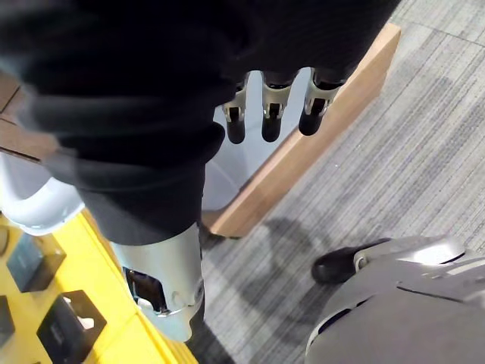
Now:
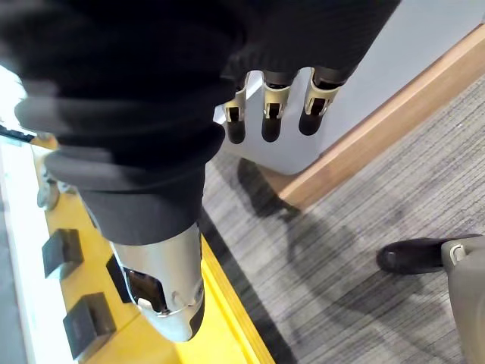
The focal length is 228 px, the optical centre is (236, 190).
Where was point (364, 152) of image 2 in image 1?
[282, 179]
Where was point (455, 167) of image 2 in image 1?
[361, 182]
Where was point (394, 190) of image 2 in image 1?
[316, 208]
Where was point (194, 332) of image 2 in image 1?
on the gripper
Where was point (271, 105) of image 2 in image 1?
on the gripper
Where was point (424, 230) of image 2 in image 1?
[345, 240]
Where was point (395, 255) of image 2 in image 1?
[324, 267]
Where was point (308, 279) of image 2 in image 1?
[257, 304]
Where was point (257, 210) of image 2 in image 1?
[202, 242]
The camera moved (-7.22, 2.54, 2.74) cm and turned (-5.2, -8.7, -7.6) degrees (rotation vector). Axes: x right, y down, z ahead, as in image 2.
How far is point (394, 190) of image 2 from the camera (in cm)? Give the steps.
In image 1: (316, 208)
Lens distortion: small
With the camera's turn undone = (316, 208) rotated by (5.2, 8.7, 7.6) degrees = (355, 201)
Shift in x = 355 - 394 = -39 px
Pixels from centre = 355 - 236 = 119 px
Depth = (focal length * move right - pixels from centre * move ahead) / shift = (228 * (-7.22) - 119 * 2.74) / (-39) = (-1646.16 - 326.06) / (-39) = -1972.22 / (-39) = 50.6 cm
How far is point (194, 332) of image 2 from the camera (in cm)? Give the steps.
In image 1: it moves with the camera, so can't triangulate
Estimated depth: about 9.0 cm
